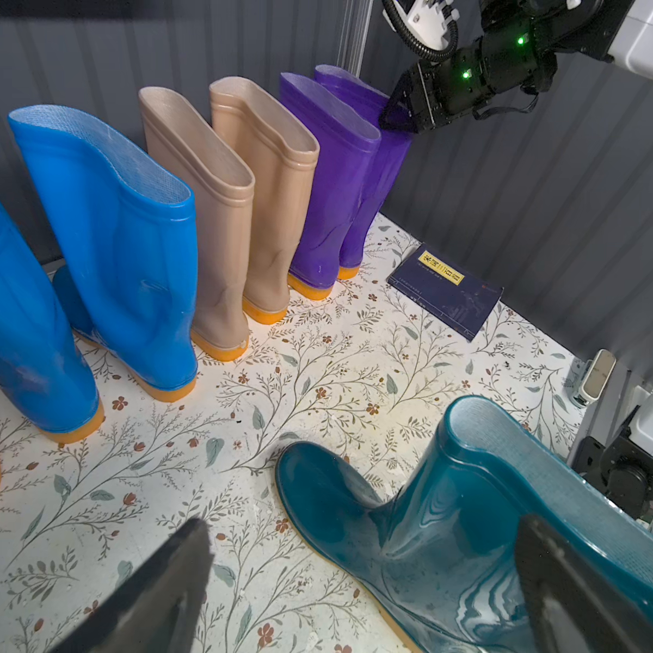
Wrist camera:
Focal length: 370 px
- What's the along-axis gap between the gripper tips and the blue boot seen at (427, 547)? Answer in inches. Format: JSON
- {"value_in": 4.0}
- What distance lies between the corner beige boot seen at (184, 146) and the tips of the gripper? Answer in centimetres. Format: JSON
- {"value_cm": 33.2}
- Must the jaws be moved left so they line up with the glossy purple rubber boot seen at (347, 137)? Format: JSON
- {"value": true}
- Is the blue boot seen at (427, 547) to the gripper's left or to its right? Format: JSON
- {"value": "right"}
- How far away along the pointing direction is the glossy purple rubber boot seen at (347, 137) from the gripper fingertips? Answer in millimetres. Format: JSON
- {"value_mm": 399}
